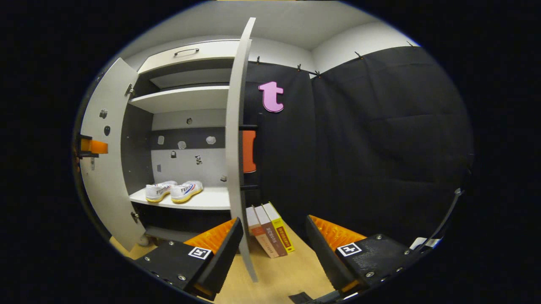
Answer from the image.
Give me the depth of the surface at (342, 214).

Looks like 26 inches.

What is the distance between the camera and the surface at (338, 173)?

The camera is 30 inches from the surface at (338, 173).

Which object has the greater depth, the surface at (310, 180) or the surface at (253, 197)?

Looks like the surface at (310, 180).

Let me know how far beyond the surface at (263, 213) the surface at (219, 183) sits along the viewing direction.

I'd say 5 inches.

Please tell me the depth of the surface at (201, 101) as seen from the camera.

Estimated at 16 inches.

